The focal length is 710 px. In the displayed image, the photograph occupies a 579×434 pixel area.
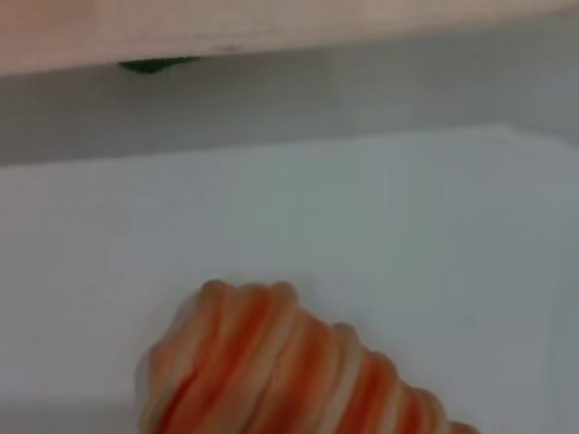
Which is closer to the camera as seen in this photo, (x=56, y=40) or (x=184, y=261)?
(x=56, y=40)

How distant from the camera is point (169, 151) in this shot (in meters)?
0.195

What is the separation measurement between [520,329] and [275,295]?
94 mm

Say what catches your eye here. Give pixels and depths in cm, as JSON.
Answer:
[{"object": "bread", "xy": [299, 403], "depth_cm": 17.1}]

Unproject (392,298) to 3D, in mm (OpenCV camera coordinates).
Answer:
(31, 25, 218)

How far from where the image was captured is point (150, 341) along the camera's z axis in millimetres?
192

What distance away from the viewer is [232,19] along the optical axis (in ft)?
0.468

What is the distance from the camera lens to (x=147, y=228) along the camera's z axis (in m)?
0.193

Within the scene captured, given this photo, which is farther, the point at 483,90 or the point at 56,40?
the point at 483,90

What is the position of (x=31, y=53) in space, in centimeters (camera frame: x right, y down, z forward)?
(-4.9, -3.1, 13.5)

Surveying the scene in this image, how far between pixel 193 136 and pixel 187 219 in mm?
23

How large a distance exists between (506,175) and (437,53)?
1.80 inches

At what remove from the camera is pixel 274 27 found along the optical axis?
0.474ft

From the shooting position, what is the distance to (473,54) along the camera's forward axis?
0.761ft

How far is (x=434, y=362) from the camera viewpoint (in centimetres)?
22.2

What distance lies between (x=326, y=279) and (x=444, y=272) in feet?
0.133

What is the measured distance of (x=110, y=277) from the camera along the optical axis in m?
0.189
